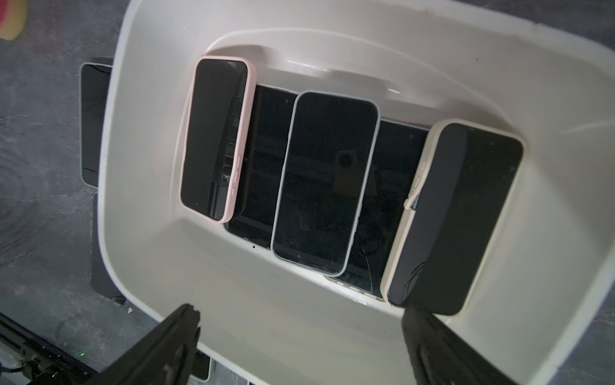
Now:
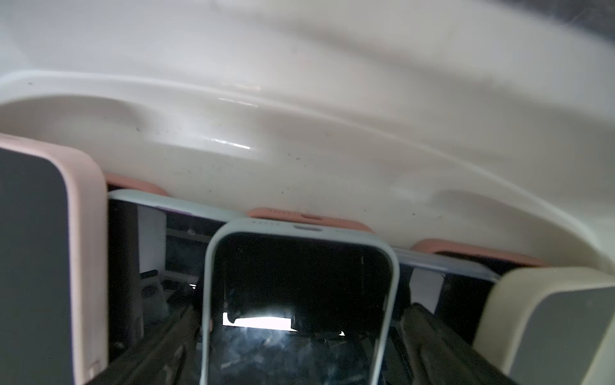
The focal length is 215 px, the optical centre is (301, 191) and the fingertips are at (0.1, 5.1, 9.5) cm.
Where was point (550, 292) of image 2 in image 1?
[449, 123]
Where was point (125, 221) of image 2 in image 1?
[258, 96]
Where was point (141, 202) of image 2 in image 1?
[267, 86]
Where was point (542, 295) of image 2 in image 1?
[445, 125]
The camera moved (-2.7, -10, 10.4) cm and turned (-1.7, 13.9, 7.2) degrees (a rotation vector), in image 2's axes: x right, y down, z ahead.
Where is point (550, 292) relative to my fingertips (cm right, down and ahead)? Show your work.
Match in image 1: (449, 123)
Lens distortion: small
With the camera's turn undone = (449, 123) rotated by (1.7, -13.9, -7.2) degrees = (375, 111)
Disparity in y = 111 - 292 = -181 px
Pixels from centre = 111 - 191 = -80 px
Depth = (focal length * move down - pixels from centre * move ahead) / disparity = (215 * (-10) - (-80) * 10.4) / (-181) = (-2150 - (-832)) / (-181) = -1318 / (-181) = 7.3 cm
Right of the camera ≈ 8.5 cm
Down from the camera ≈ 3.2 cm
Offset = (right, down, depth) - fingertips = (8.5, 3.2, 7.3) - (0.1, 5.1, 9.5) = (8.4, -1.9, -2.2) cm
Is that point where the fingertips would close? no
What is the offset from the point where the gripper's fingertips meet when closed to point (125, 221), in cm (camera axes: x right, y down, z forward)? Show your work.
Match in image 1: (258, 96)
Lens distortion: small, but non-square pixels can throw off triangulation
Depth ≈ 9.1 cm
Right of the camera = (x - centre x) * depth / focal length = (125 - 301) * 9.1 / 215 = -7.4 cm
Down from the camera = (y - centre y) * depth / focal length = (221 - 191) * 9.1 / 215 = 1.3 cm
Offset = (right, down, depth) - fingertips = (-7.4, 1.3, 9.1) - (0.1, 5.1, 9.5) = (-7.5, -3.8, -0.4) cm
Is that point where the fingertips would close? no
